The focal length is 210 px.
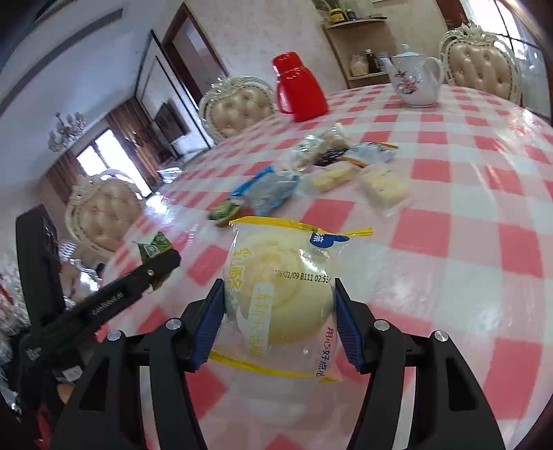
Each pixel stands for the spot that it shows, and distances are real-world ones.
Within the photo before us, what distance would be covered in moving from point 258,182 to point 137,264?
299mm

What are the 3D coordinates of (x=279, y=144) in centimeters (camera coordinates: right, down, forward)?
(0.7, -21.7, 51.2)

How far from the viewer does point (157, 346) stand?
5.9cm

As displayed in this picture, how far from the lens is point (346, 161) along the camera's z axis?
278mm

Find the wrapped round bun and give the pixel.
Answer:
(280, 294)

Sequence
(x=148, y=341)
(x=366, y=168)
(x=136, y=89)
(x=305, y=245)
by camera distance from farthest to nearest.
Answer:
1. (x=136, y=89)
2. (x=366, y=168)
3. (x=305, y=245)
4. (x=148, y=341)

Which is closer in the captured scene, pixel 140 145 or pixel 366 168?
pixel 366 168

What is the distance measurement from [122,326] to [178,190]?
47.5cm

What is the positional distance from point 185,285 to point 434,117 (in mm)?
555

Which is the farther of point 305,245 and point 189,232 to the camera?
point 189,232

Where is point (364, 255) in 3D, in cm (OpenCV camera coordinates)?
(7.8, 2.3, 17.7)

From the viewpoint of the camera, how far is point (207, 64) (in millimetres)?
2137

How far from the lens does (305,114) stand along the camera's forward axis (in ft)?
1.924

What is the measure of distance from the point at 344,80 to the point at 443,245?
1285mm

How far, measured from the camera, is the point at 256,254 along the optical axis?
0.361 ft

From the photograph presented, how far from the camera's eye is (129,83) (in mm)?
2769

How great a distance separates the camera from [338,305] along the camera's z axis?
98mm

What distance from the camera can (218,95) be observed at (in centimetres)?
117.9
